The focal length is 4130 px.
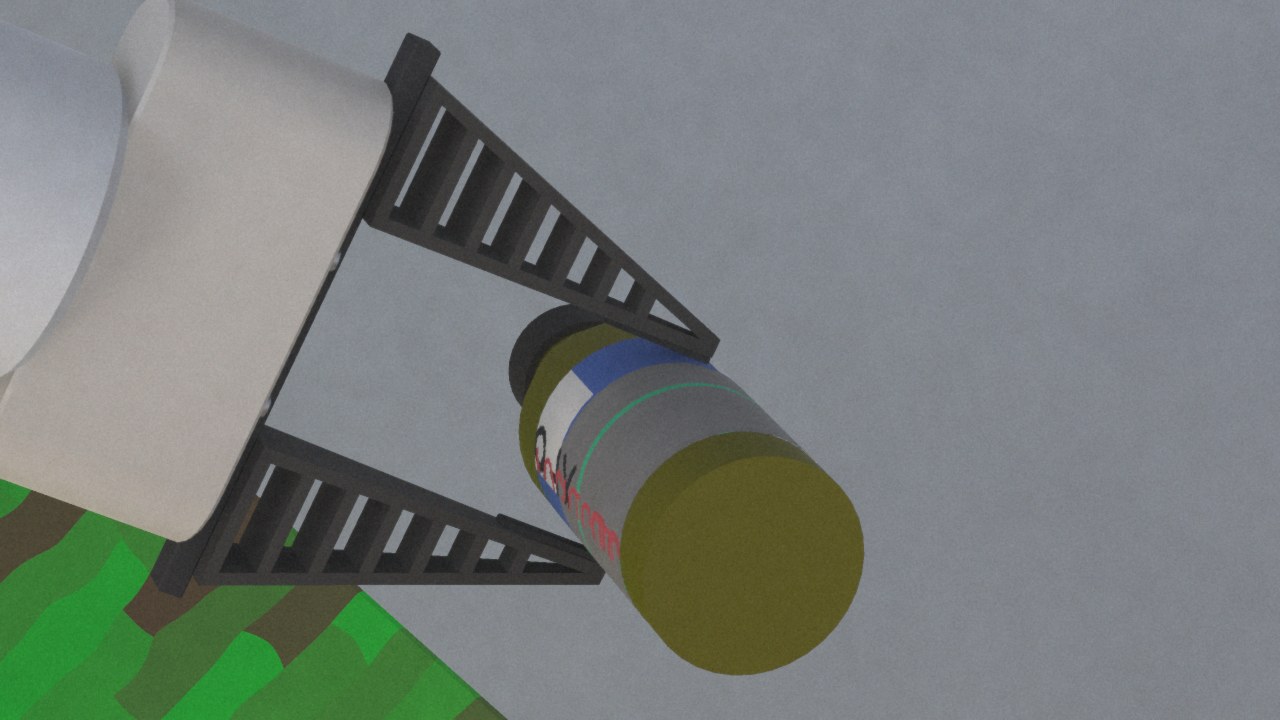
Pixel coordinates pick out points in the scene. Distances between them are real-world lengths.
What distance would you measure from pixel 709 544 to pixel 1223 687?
1.211 m

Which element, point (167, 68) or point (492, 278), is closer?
point (167, 68)

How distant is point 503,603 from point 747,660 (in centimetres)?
118.6

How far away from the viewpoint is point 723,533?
0.838m

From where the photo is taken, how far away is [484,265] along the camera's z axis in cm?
86.4

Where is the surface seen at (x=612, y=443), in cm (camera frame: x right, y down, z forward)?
(-0.6, 1.8, 86.5)

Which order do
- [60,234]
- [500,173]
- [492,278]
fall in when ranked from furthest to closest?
[492,278]
[500,173]
[60,234]

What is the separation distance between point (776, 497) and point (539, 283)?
0.073 m

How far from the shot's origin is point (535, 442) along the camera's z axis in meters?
0.903

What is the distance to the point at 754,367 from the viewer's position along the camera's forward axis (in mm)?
2076

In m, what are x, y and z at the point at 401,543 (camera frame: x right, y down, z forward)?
(-0.052, 0.040, 0.893)

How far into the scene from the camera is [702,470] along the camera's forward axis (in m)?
0.834

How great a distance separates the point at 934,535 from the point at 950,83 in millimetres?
248

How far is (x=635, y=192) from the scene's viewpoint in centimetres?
211.3

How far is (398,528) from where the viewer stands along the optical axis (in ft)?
6.710

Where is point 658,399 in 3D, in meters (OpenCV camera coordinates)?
(0.004, 0.008, 0.869)

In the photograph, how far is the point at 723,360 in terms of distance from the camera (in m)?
2.078

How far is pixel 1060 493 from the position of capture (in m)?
2.050

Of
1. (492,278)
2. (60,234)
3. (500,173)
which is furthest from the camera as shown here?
(492,278)

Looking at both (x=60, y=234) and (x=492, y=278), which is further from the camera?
(x=492, y=278)

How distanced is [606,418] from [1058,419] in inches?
47.63

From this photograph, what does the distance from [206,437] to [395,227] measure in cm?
5.8
